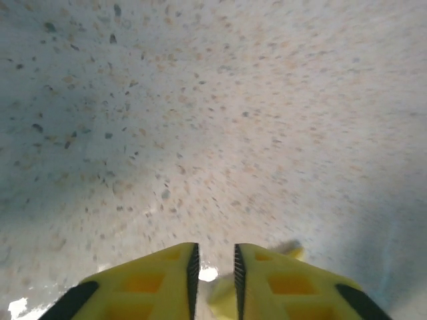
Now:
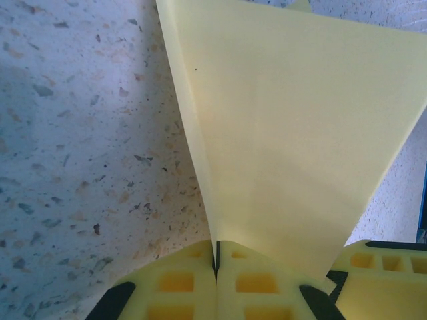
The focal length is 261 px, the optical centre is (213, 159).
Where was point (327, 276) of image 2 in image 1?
out of view
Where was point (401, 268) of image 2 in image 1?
out of view
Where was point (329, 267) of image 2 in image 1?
out of view
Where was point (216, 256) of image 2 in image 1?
on the gripper
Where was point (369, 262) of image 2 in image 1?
out of view
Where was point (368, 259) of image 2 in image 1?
out of view
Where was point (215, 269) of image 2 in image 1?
on the gripper
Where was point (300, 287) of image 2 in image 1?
on the gripper
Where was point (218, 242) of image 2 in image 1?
on the gripper
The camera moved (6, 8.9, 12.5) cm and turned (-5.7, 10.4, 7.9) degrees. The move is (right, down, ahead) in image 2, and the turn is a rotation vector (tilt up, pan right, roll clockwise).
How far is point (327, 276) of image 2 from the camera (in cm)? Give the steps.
In image 1: out of view, so can't triangulate
Depth ≈ 11.9 cm
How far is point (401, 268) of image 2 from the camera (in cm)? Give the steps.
In image 1: out of view, so can't triangulate
Depth ≈ 11.4 cm
